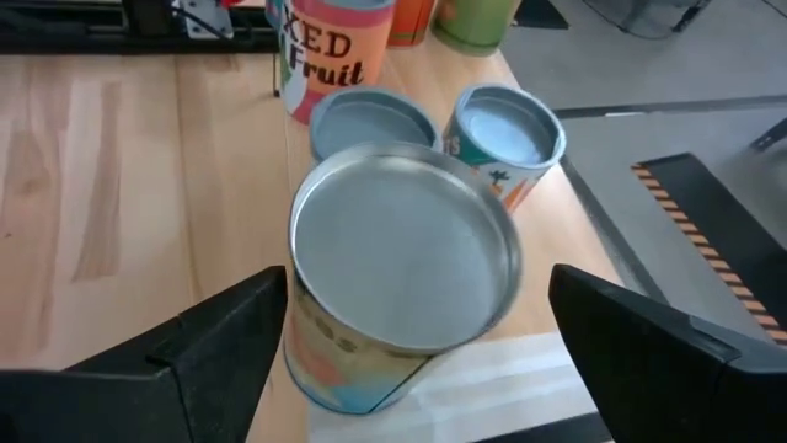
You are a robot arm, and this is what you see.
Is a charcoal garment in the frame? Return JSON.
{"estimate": false}
